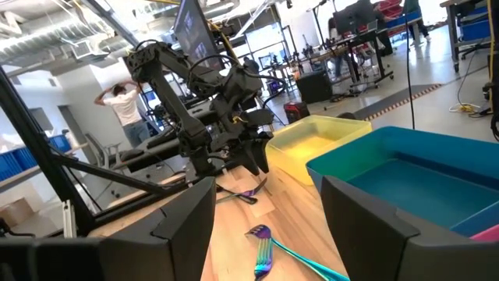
can u tell if the blue tray at (408, 165) is left or right of gripper
=> Right.
How far does the camera sit from the blue tray at (408, 165)?
=> Around 44.7 centimeters.
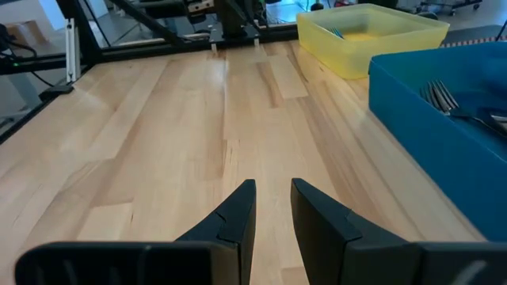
can u tell if the yellow tray at (420, 35) is left or right of gripper
=> Right.
How far does the camera sit from the yellow tray at (420, 35)?
=> Around 41.2 centimeters.
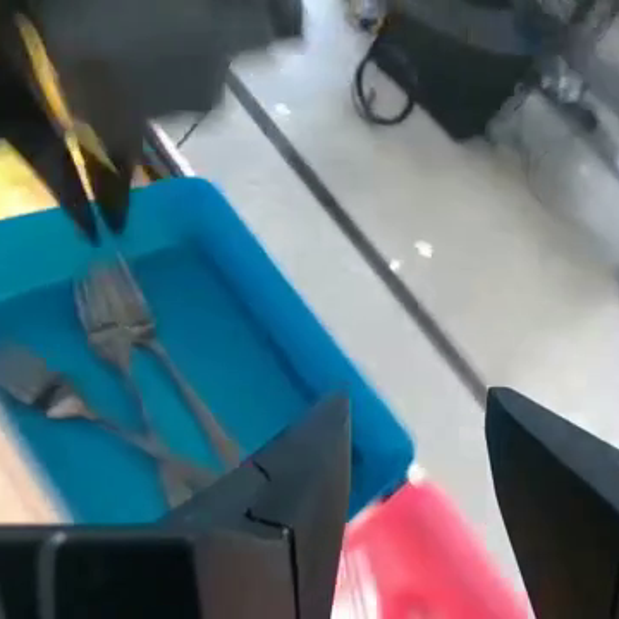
can u tell if the grey fork at (119, 293) is left or right of gripper
=> Left.
How far does the camera sit from the grey fork at (119, 293)?
=> Around 38.6 centimeters.
